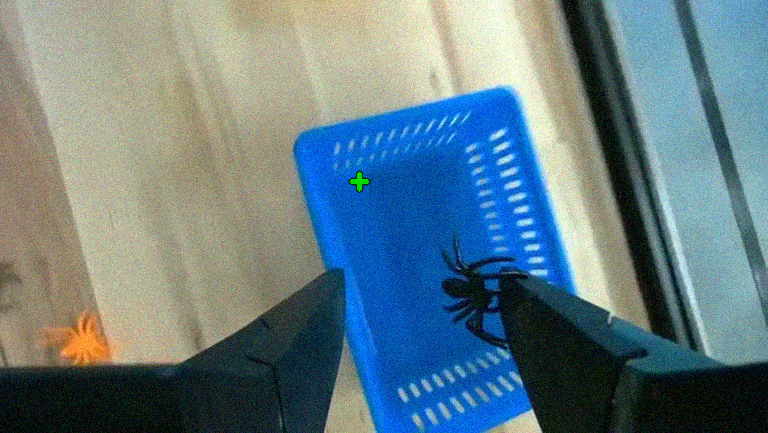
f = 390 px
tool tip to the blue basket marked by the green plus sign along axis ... 12.7 cm
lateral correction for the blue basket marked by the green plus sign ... 3.0 cm to the left
